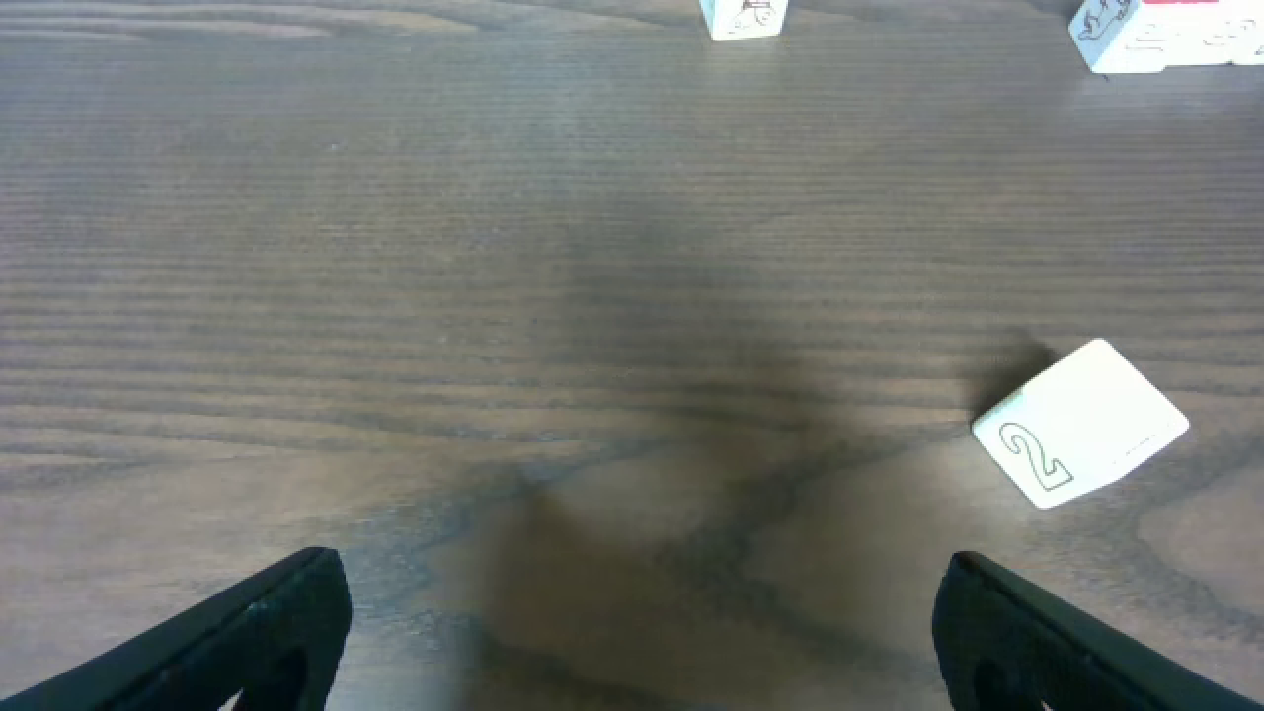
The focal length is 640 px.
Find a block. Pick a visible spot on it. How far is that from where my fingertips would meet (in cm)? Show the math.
Where the fingertips would meet: at (630, 584), depth ≈ 9.5 cm
Block: at (1087, 421), depth ≈ 16.0 cm
Ahead = object depth − fingertip depth = 16.0 − 9.5 = 6.5 cm
Right of the fingertips ≈ 11.4 cm
Down from the fingertips ≈ -1.7 cm
Total distance = √(ahead² + right² + down²) = √(6.5² + 11.4² + (-1.7)²) = 13.2 cm
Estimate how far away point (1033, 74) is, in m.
0.26
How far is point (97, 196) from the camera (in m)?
0.23
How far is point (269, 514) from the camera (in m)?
0.18
